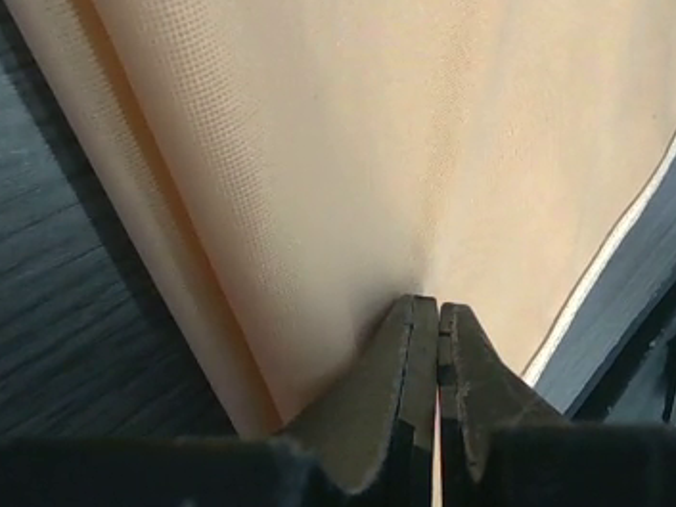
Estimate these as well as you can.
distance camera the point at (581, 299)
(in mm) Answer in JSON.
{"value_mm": 232}
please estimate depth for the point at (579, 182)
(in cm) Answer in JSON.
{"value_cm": 20.7}
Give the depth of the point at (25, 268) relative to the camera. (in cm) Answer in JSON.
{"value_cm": 8.7}
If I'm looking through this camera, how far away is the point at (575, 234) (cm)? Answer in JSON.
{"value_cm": 21.8}
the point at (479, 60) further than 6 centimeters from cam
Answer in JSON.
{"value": true}
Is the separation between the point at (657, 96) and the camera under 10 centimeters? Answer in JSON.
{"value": false}
